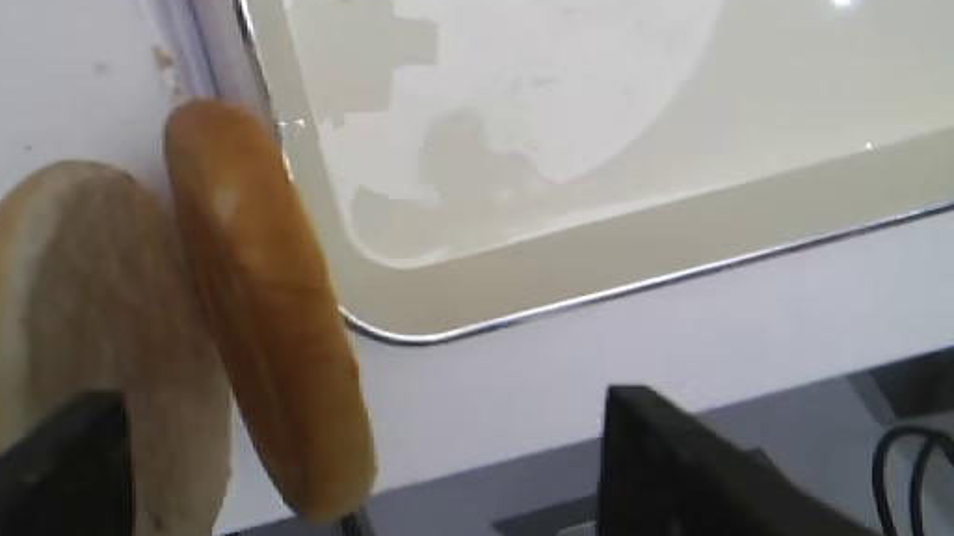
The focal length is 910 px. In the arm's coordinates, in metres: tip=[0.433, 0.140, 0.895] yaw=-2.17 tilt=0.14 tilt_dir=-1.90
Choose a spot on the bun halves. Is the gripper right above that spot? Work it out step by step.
Bun halves: pixel (164, 373)
Going straight down, the gripper lands at: (341, 356)
Gap right in the picture ≈ -0.032 m
Gap up in the picture ≈ -0.023 m
Picture right, in the arm's axes = (cos(yaw), sin(yaw)) = (cos(-2.17), sin(-2.17)) = (-0.564, -0.826)
Picture up, in the arm's axes = (-sin(yaw), cos(yaw)) = (0.826, -0.564)
Move = gap right × picture right + gap up × picture up = -0.032 × (-0.564, -0.826) + (-0.023) × (0.826, -0.564) = (-0.001, 0.039) m
Goal = tip + move = (0.433, 0.140) + (-0.001, 0.039) = (0.432, 0.179) m
Distance to move = √((-0.001)² + 0.039²) = 0.039 m
Lined up (within 0.02 m)? 0.039 ≥ 0.02, so no
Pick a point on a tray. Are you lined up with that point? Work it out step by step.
Tray: pixel (601, 291)
Going straight down, the gripper lands at: (341, 356)
Gap right in the picture ≈ 0.074 m
Gap up in the picture ≈ -0.020 m, after correcting for the viewing angle (in raw pixels, the point is above the landing spot)
Picture right, in the arm's axes = (cos(yaw), sin(yaw)) = (cos(-2.17), sin(-2.17)) = (-0.564, -0.826)
Picture up, in the arm's axes = (-sin(yaw), cos(yaw)) = (0.826, -0.564)
Move = gap right × picture right + gap up × picture up = 0.074 × (-0.564, -0.826) + (-0.020) × (0.826, -0.564) = (-0.058, -0.050) m
Goal = tip + move = (0.433, 0.140) + (-0.058, -0.050) = (0.375, 0.090) m
Distance to move = √((-0.058)² + (-0.050)²) = 0.077 m
Lined up (within 0.02 m)? 0.077 ≥ 0.02, so no
